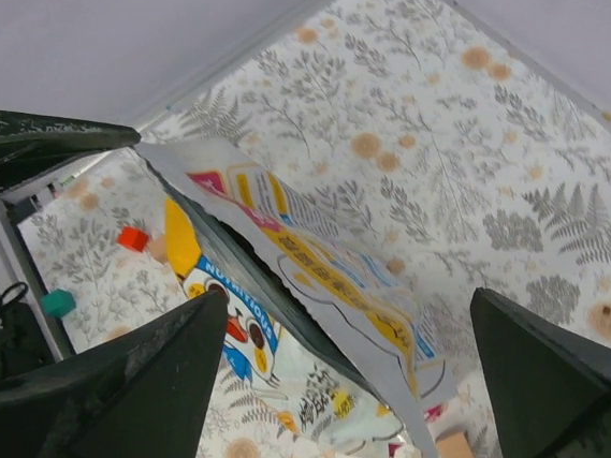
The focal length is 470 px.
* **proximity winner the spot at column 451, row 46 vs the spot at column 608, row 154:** The spot at column 608, row 154.
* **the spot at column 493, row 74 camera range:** 24.3 inches.
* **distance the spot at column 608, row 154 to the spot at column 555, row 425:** 22.5 inches.
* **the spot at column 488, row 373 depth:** 5.1 inches.
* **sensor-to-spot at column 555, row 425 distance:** 3.3 inches.
